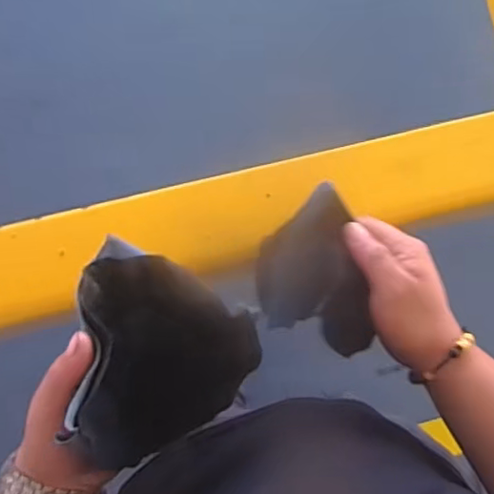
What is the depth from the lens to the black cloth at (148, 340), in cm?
41.1
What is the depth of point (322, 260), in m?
0.426
